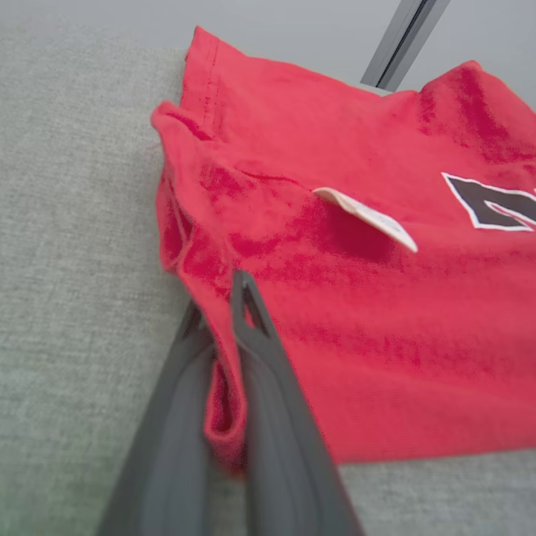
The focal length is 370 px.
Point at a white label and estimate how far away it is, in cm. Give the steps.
Location: (346, 203)
Endpoints: (322, 187), (415, 242)
Size in pixels = √((415 - 322)² + (242 - 187)²) = 108 px
Physical size ≈ 3.6 cm
Distance = focal length × physical size / size in pixels = 370 × 3.6 / 108 = 12.3 cm
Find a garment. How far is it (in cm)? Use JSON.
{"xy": [508, 339], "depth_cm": 11.5}
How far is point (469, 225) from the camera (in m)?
0.156
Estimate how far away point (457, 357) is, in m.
0.110
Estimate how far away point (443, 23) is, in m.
0.523
